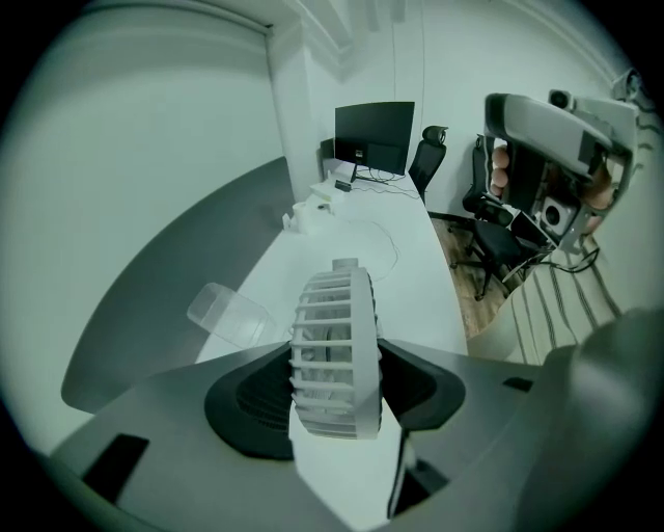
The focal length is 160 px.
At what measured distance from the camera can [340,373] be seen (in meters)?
0.07

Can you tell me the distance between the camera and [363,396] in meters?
0.06

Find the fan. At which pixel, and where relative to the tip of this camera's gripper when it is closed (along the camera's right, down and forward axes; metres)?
(335,353), offset (-0.007, -0.004, -0.029)

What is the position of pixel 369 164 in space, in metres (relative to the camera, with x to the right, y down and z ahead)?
(0.204, -0.570, 0.795)

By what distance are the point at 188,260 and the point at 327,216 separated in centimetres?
50.2

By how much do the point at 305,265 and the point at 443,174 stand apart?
6.558 ft

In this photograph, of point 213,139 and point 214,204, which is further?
point 213,139

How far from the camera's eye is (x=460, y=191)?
5.068ft

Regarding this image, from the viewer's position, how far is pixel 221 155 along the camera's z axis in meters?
0.46

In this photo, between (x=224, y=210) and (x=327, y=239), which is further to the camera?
(x=327, y=239)

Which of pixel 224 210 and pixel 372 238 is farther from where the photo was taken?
pixel 372 238

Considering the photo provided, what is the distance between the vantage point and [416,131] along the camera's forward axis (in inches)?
48.33

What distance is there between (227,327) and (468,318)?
60.43 inches

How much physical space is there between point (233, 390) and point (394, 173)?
3.015 ft

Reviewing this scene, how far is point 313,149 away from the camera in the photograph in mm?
795

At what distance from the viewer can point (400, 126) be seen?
21.73 inches

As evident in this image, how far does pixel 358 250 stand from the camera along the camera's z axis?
1.573ft

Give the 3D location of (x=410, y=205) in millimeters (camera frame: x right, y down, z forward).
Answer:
(363, -283, 679)
